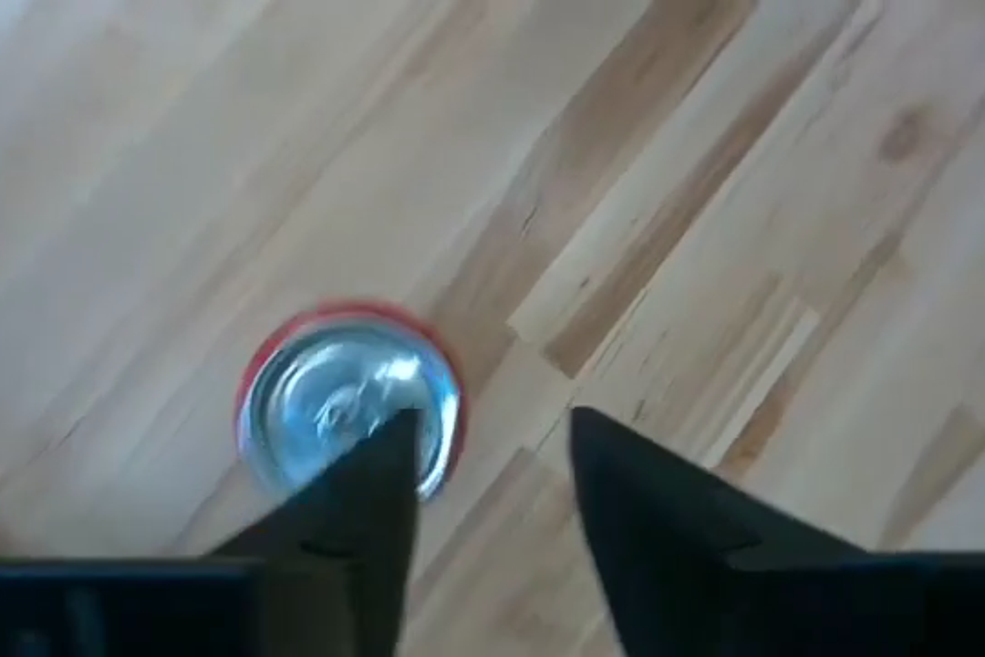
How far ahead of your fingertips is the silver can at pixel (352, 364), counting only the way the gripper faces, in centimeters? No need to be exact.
4 centimeters

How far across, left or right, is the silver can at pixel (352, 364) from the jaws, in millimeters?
34 millimeters left

